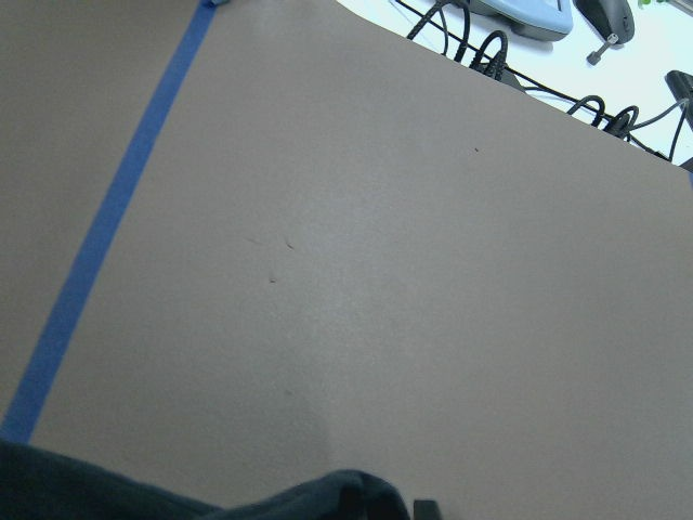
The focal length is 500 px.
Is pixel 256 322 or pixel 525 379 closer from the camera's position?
pixel 256 322

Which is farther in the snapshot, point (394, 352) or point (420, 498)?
point (394, 352)

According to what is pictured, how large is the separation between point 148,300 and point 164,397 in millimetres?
40

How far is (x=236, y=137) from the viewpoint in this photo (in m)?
0.260

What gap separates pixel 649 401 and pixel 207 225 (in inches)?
10.47

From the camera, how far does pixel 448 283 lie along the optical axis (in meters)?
0.272

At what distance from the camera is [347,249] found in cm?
25.5

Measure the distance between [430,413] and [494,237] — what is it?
11.9 centimetres

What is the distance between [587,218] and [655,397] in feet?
0.400

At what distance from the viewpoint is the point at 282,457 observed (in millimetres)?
198

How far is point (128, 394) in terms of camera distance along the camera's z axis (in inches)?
7.36

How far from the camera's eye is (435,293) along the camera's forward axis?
26.5 centimetres

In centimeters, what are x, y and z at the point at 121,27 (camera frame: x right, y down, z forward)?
(-11.9, -12.1, 26.2)

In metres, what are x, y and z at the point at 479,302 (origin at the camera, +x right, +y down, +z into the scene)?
(0.072, 0.024, 0.274)

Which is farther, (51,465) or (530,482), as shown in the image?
(530,482)

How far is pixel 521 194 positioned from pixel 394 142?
9.4cm

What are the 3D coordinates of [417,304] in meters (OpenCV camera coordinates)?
(0.036, 0.024, 0.257)

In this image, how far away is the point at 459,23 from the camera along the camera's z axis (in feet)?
1.943

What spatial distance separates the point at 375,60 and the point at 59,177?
0.208 metres

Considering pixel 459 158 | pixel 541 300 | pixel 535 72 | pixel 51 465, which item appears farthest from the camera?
pixel 535 72

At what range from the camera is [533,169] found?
1.135 ft

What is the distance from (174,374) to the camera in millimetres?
196

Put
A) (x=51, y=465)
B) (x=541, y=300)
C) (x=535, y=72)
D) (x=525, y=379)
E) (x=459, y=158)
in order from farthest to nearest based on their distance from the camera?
1. (x=535, y=72)
2. (x=459, y=158)
3. (x=541, y=300)
4. (x=525, y=379)
5. (x=51, y=465)
